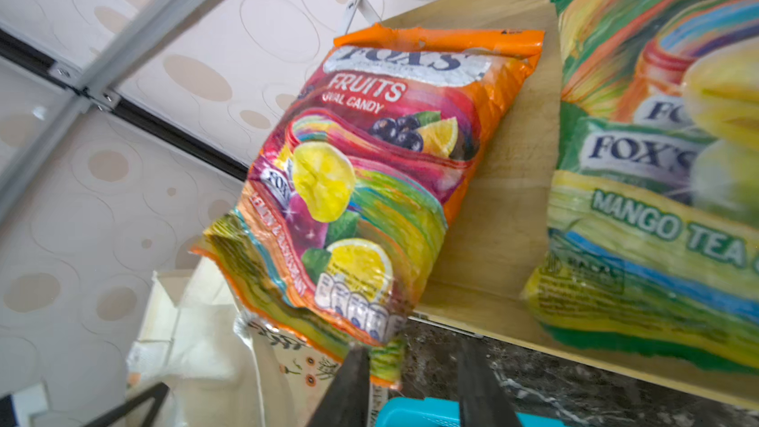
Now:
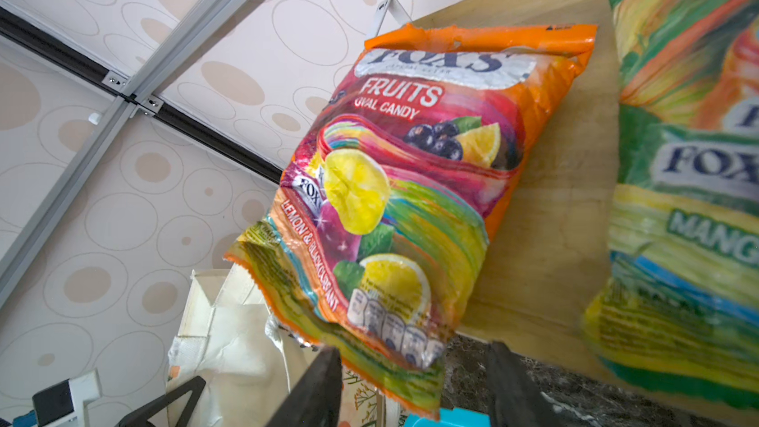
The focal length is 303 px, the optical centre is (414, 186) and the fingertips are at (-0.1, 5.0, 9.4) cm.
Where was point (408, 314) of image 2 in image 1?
[371, 293]
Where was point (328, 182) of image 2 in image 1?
[296, 174]
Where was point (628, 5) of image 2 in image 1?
[570, 14]
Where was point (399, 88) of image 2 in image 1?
[365, 84]
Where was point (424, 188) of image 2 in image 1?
[388, 177]
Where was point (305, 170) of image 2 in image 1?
[273, 163]
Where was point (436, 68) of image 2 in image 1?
[400, 66]
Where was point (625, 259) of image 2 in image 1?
[558, 234]
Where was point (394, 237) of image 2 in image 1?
[359, 223]
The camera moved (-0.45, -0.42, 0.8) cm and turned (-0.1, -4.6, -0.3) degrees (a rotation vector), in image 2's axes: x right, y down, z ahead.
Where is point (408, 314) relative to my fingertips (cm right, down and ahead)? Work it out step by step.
Match in image 1: (371, 293)
Lens distortion: small
With the camera's turn undone = (371, 293) rotated by (0.1, 4.6, 0.3) degrees = (395, 291)
Disparity in y = 291 - 314 = -23 px
Pixels from centre = 291 - 186 = 105 px
Depth = (focal length × move down - pixels from centre × move ahead) / disparity = (303 × (-0.42) - 105 × 0.8) / (-23) = (-127.26 - 84) / (-23) = -211.26 / (-23) = 9.2 cm
Right of the camera ≈ -0.2 cm
Down from the camera ≈ 3.6 cm
From the fingertips = (right, down, depth) - fingertips = (-0.2, 3.6, 9.2) - (-0.1, 5.0, 9.4) = (-0.1, -1.4, -0.2) cm
Between the fingers? maybe
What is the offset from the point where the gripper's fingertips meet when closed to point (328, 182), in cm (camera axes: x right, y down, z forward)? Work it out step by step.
Match in image 1: (296, 174)
Lens distortion: small
With the camera's turn undone = (296, 174) rotated by (0.1, 4.6, 0.3) degrees = (323, 173)
Disparity in y = 173 - 182 = -9 px, too small to triangulate
Depth by eye ≈ 12.4 cm
Right of the camera = (x - centre x) × depth / focal length = (328 - 414) × 12.4 / 303 = -3.5 cm
Down from the camera = (y - centre y) × depth / focal length = (182 - 186) × 12.4 / 303 = -0.2 cm
From the fingertips = (right, down, depth) - fingertips = (-3.5, -0.2, 12.4) - (-0.1, 5.0, 9.4) = (-3.4, -5.2, 3.0) cm
Between the fingers? no
